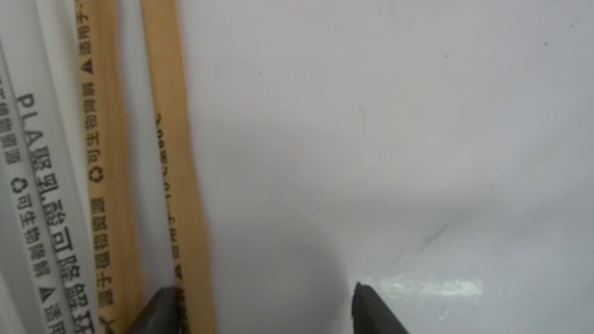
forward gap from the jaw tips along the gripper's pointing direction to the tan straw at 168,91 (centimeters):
3
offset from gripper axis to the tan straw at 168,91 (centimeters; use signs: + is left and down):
[+3, -5]
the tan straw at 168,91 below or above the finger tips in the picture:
above
